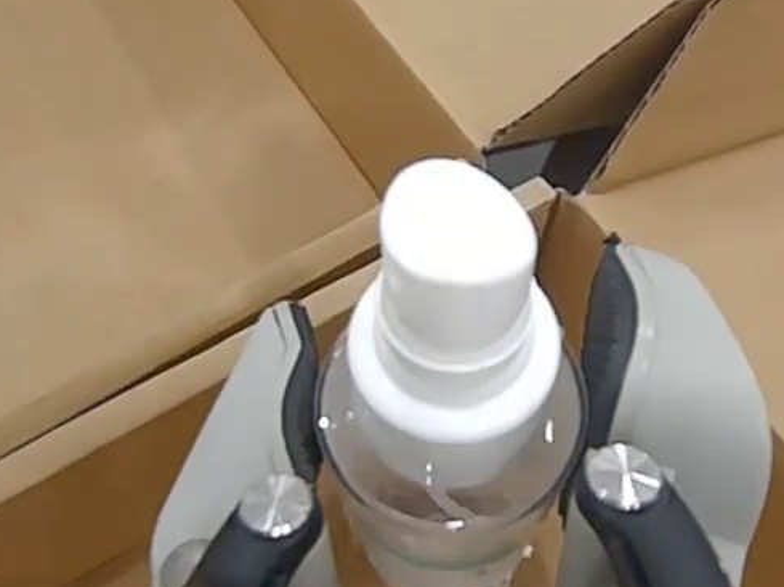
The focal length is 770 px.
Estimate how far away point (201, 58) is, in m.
0.270
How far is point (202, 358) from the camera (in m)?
0.157
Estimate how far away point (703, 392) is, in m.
0.103
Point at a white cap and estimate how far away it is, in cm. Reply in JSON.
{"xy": [457, 337], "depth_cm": 8.6}
